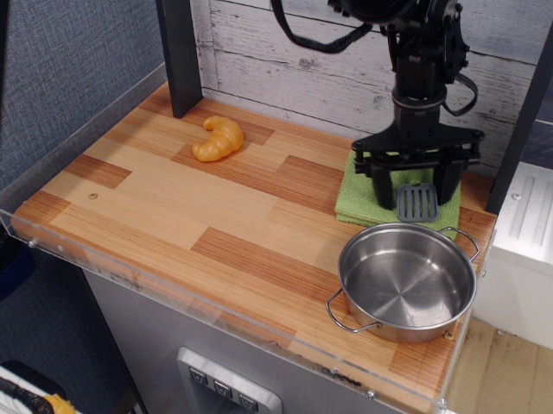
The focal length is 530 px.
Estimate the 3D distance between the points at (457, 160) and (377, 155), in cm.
6.4
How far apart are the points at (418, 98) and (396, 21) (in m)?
0.086
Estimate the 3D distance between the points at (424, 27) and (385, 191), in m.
0.163
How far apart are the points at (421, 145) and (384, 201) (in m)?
0.065
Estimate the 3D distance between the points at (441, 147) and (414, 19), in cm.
12.6
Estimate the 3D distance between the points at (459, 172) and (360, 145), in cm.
8.4
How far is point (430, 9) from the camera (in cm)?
31.7
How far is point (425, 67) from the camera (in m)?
0.366
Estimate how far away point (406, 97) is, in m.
0.392
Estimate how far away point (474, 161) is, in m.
0.433
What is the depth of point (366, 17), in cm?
29.2
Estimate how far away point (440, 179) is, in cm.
46.5
